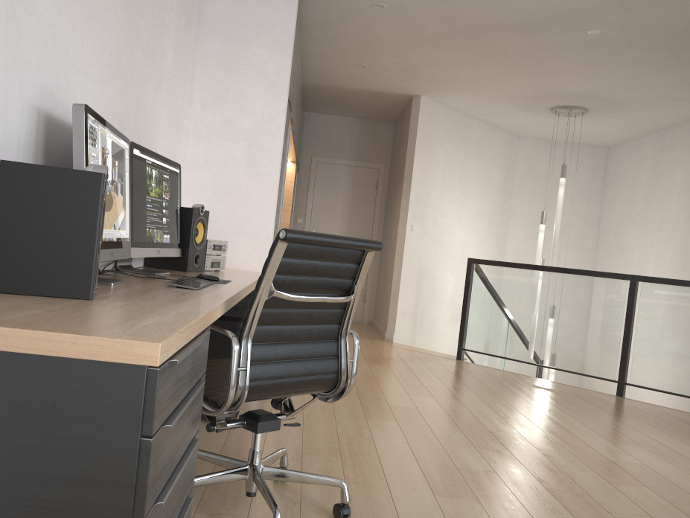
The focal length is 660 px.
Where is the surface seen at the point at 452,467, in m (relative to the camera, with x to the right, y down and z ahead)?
(0.50, 0.97, 3.06)

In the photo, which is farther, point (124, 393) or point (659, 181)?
point (659, 181)

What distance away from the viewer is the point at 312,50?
5947mm

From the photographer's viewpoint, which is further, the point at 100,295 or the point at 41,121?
the point at 41,121

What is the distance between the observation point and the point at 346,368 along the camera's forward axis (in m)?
2.34

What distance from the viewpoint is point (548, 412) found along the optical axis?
14.7 ft

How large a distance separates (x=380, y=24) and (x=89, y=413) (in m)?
4.51

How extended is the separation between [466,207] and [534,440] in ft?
15.3

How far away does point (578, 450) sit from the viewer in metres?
3.61

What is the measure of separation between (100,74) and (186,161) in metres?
1.68

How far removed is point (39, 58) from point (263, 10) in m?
2.45

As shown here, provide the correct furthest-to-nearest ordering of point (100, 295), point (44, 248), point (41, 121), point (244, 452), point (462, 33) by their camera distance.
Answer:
point (462, 33), point (244, 452), point (41, 121), point (100, 295), point (44, 248)

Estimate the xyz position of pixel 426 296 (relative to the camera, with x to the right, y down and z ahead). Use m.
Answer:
(0.93, 0.43, 7.60)

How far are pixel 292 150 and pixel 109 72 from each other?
13.4 feet

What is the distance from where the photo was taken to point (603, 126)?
25.5ft

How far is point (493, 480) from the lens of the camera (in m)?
2.94

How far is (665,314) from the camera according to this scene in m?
5.26

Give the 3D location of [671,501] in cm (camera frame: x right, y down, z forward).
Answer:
(144, 107, 293)

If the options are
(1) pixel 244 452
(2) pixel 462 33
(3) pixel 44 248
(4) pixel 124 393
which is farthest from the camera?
(2) pixel 462 33

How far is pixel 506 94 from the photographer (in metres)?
6.79

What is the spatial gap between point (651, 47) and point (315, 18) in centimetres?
253

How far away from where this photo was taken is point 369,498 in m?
2.55

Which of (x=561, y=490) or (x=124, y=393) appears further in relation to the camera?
(x=561, y=490)
